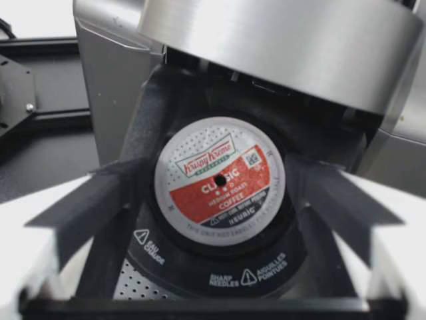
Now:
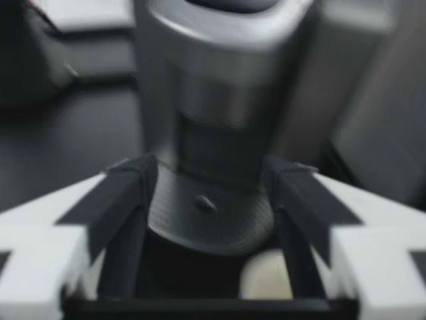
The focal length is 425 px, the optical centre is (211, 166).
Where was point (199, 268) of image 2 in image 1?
out of view
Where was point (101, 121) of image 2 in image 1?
hidden
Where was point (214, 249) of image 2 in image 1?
out of view
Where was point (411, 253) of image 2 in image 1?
out of view
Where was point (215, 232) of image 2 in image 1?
out of view
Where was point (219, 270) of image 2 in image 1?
out of view
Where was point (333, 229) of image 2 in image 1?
on the gripper
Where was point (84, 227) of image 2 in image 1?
on the gripper
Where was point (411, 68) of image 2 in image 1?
out of view
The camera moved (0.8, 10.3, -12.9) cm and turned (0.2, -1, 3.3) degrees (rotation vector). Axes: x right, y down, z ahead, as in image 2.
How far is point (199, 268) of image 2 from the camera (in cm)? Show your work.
Match in image 1: out of view, so can't triangulate
Depth by eye ≈ 47.0 cm
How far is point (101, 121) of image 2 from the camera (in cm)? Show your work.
Match in image 1: hidden, so can't triangulate
Depth by eye ≈ 61.3 cm
